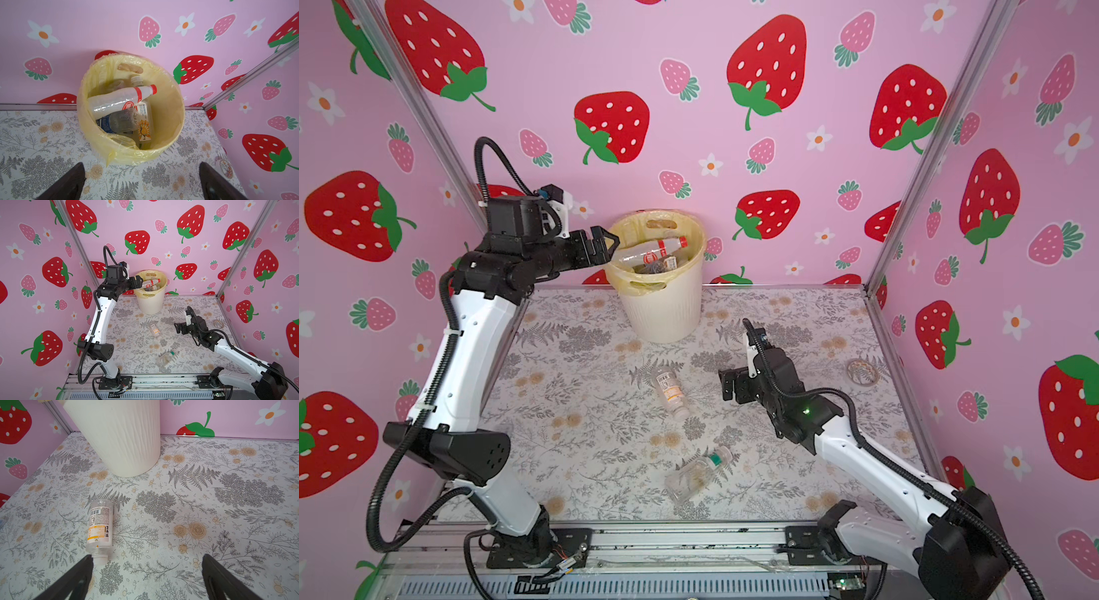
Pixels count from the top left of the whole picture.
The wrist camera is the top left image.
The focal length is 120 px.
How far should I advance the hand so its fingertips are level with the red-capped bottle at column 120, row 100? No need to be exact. Still 21 cm.
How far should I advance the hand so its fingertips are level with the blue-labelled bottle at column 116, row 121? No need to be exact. Still 24 cm.
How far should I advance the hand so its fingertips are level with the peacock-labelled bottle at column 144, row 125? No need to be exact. Still 24 cm.
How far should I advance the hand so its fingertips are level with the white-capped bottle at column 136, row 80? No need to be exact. Still 32 cm.
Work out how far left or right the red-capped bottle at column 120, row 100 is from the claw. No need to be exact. Just about 6 cm left.
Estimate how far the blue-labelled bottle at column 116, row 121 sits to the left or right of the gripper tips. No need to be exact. It comes to 8 cm left.
